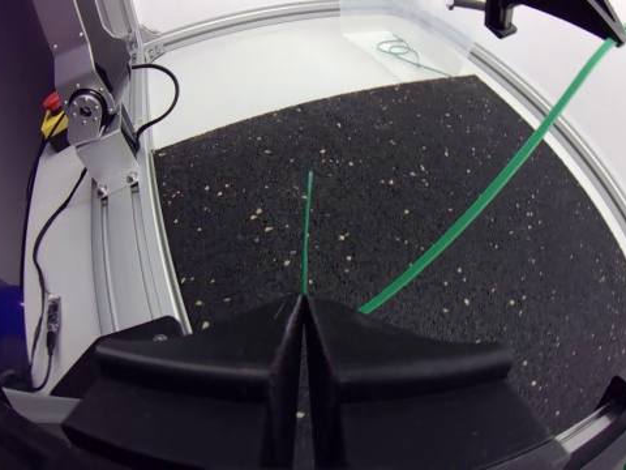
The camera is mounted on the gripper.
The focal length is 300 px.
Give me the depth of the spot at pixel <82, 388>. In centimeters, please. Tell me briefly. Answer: The range from the camera to the spot at pixel <82, 388> is 16.6 cm.
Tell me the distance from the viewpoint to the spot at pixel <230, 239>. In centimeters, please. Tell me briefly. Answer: The distance between the lens and the spot at pixel <230, 239> is 27.6 cm.
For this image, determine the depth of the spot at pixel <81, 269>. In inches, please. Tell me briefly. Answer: The spot at pixel <81, 269> is at a depth of 10.1 in.
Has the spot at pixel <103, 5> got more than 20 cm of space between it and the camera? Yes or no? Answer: Yes.
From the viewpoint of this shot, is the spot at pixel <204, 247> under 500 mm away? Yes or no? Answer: Yes.
